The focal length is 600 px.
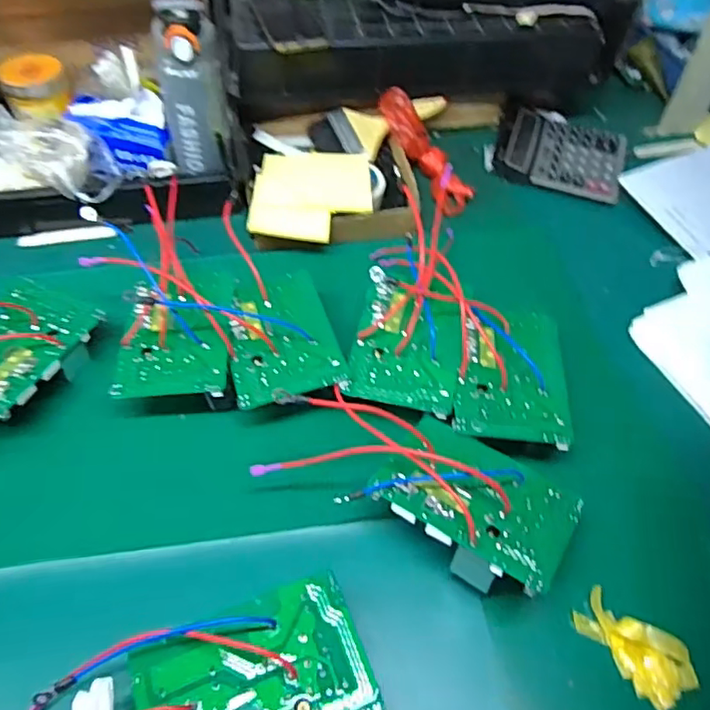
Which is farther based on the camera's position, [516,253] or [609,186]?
[609,186]

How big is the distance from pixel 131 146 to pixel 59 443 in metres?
0.381

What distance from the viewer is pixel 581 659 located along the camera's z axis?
491mm

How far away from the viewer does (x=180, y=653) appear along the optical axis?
1.423 feet

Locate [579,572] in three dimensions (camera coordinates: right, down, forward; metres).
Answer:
(0.205, 0.199, 0.545)

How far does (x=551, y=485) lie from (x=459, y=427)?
96mm

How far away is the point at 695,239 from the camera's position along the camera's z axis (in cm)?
78.1

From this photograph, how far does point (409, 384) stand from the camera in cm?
58.7

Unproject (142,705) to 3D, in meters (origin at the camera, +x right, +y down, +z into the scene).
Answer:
(-0.146, 0.241, 0.410)

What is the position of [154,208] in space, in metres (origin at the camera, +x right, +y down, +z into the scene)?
(-0.225, -0.164, 0.667)

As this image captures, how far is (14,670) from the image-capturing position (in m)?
0.503

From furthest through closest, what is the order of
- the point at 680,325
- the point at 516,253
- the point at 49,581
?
the point at 516,253 > the point at 680,325 > the point at 49,581

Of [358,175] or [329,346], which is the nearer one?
[329,346]

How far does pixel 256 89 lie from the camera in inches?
35.98

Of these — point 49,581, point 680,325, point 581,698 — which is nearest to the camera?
point 581,698

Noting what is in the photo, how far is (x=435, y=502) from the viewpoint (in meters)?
0.491

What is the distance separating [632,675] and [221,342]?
46.5 centimetres

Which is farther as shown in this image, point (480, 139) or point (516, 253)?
point (480, 139)

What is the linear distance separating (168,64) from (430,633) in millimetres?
647

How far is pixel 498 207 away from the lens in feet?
2.705

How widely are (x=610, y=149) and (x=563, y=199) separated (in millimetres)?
119

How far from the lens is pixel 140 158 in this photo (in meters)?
0.758

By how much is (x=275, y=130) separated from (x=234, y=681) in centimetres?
72.0
